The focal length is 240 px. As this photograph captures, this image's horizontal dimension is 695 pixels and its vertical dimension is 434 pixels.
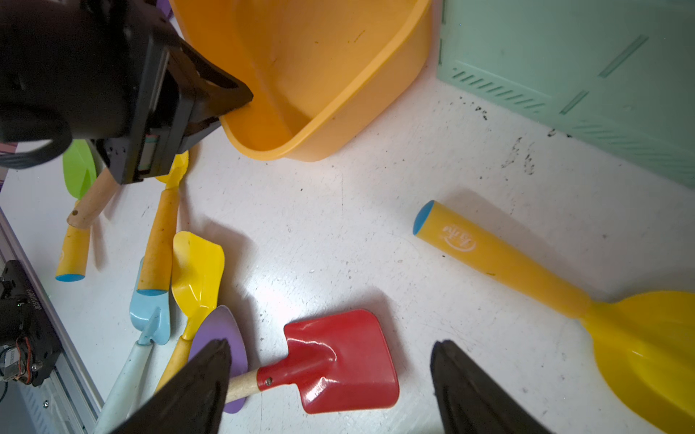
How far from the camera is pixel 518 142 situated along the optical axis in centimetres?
17.0

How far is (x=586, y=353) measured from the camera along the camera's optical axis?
5.85 inches

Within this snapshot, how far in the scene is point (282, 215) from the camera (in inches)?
9.13

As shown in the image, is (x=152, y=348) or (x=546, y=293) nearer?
(x=546, y=293)

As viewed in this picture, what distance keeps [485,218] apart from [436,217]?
49 mm

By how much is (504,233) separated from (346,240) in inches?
4.53

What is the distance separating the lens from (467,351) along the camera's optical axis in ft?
0.56

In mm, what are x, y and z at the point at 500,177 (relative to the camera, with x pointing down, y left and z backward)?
(-26, -116, -172)

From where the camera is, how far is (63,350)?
343 mm

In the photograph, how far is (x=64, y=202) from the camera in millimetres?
373

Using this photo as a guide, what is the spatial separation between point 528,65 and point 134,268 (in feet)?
1.38

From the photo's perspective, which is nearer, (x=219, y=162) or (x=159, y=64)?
(x=159, y=64)

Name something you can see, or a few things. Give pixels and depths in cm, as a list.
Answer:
- yellow shovel (526, 270): 14.5 cm
- red shovel (338, 360): 19.4 cm

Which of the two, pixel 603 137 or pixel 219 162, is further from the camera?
pixel 219 162

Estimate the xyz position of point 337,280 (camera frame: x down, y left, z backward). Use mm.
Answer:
(51, 0, -208)

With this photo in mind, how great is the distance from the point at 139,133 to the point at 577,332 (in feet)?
0.97

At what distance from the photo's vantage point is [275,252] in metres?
0.23

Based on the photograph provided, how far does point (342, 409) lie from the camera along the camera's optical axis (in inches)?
7.48
